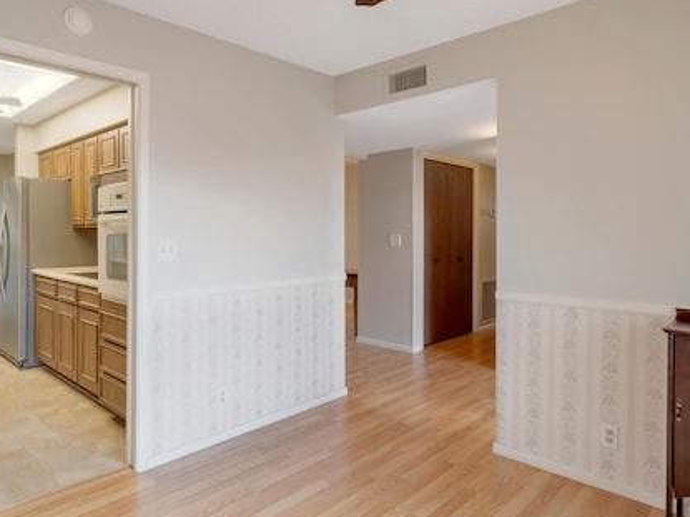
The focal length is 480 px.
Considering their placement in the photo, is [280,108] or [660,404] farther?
[280,108]

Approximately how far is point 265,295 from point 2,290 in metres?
3.18

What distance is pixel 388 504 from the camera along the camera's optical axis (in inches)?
90.2

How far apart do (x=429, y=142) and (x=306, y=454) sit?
10.5 feet

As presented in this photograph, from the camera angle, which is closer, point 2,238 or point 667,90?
point 667,90

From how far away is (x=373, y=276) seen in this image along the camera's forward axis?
5445 millimetres

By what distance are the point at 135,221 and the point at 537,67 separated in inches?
90.2

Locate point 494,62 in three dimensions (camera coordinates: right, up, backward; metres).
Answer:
(0.83, 1.11, -2.82)

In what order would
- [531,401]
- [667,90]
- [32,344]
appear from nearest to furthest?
1. [667,90]
2. [531,401]
3. [32,344]

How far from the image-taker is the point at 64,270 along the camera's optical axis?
4240mm

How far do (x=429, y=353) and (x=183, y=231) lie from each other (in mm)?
3259

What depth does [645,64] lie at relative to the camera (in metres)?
2.39

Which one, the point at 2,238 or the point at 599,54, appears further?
the point at 2,238

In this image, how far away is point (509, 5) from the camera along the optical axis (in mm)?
2548

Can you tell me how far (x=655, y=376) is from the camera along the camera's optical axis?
7.84ft

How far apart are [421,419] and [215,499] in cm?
157

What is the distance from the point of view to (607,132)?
2490 mm

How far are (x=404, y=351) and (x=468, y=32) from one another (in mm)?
3250

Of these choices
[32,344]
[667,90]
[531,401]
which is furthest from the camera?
[32,344]

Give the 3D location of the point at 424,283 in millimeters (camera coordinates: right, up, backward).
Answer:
(843, -268, -5324)

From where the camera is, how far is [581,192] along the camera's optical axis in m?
2.57

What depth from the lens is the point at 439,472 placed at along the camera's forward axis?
262cm

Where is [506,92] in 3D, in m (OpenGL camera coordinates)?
(0.89, 0.93, -2.79)
